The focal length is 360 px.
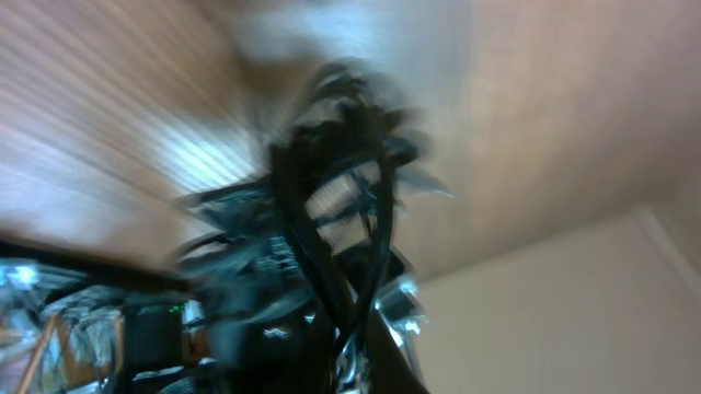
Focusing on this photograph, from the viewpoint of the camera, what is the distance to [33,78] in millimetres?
161

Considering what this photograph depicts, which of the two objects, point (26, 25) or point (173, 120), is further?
point (173, 120)

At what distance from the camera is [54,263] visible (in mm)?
285

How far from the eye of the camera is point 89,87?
0.172 metres

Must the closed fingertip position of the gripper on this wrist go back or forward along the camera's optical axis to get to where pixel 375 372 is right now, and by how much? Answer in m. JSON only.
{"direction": "back", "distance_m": 0.035}

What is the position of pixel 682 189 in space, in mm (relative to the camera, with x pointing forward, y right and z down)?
(651, 614, -15)

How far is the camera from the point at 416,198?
39.3 cm

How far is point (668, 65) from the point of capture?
29.4cm

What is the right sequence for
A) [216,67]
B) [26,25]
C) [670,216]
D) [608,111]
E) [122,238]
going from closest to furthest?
[26,25]
[216,67]
[122,238]
[608,111]
[670,216]

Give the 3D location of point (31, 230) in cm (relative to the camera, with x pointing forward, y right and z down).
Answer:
(25.9, -23.6, 2.4)

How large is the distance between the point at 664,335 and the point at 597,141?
51.9 centimetres

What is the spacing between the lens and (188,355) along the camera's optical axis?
14.60 inches

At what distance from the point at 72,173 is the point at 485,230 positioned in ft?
1.755

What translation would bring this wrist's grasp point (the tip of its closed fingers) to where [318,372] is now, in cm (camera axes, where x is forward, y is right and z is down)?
(-3.5, -0.5, -0.4)

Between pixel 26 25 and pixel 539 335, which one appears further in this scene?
pixel 539 335

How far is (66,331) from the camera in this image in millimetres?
341

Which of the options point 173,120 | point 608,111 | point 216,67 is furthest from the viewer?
point 608,111

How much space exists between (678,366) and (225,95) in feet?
2.858

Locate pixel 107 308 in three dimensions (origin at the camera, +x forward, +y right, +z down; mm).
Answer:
(346, -240, 108)

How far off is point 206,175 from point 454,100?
7.43 inches

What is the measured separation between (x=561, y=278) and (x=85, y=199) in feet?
2.692

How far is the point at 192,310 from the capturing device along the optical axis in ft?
1.313

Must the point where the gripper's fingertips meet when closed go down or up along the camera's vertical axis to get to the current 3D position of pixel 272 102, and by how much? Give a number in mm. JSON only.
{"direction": "up", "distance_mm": 91}

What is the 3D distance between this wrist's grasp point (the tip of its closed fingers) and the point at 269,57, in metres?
0.146

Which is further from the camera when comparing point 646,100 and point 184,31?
point 646,100

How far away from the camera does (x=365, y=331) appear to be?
7.6 centimetres

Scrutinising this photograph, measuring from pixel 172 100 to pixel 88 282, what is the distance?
221 mm
